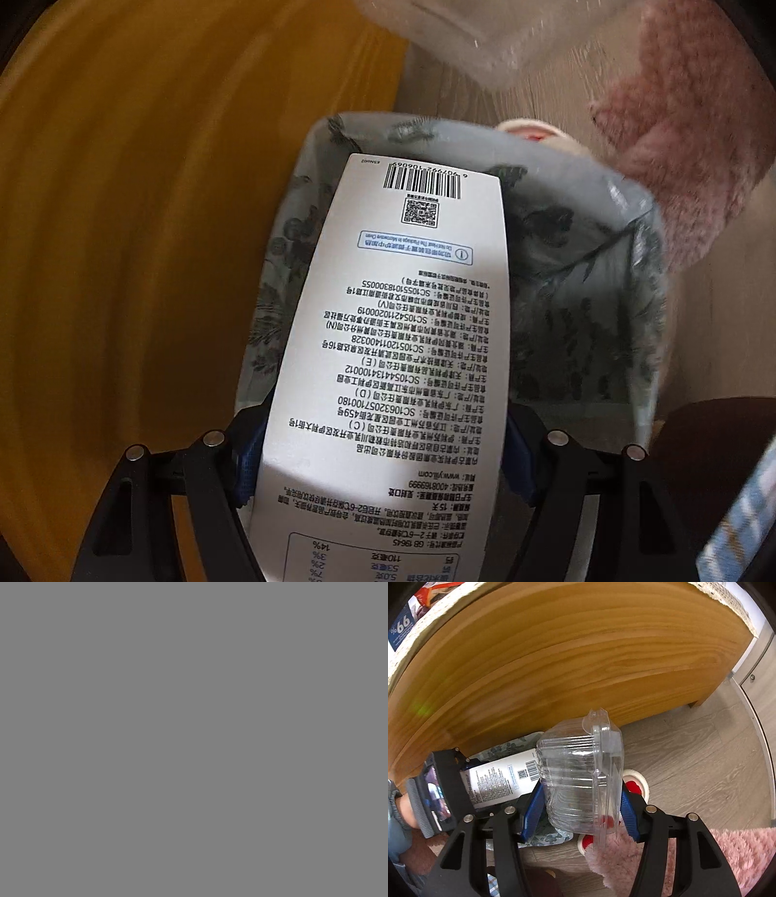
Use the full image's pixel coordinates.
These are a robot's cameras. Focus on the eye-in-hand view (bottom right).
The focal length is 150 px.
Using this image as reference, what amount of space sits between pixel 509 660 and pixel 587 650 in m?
0.079

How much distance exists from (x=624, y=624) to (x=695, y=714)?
0.515 meters

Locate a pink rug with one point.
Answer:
(739, 853)

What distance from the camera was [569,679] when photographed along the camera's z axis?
169 millimetres

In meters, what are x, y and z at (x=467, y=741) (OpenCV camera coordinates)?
(-0.199, -0.002, 0.208)

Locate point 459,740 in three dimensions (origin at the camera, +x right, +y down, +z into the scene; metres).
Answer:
(-0.210, -0.004, 0.195)

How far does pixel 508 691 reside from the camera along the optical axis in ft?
0.501

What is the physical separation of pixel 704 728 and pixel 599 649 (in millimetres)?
533

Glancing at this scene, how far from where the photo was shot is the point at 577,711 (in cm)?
23.7

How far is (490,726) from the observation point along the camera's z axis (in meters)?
0.198

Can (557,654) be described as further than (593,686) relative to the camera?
No

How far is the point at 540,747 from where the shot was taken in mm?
104

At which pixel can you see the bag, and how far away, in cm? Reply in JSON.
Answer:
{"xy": [553, 838], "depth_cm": 16.5}

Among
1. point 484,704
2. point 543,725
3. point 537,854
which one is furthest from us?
point 537,854

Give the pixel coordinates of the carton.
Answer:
(497,780)

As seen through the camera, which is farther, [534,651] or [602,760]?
[534,651]

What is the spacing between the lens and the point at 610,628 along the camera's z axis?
0.366 ft

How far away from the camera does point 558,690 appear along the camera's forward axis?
18.1 cm

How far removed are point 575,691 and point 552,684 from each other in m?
0.036

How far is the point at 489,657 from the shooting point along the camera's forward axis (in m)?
0.102

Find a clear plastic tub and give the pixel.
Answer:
(577, 776)
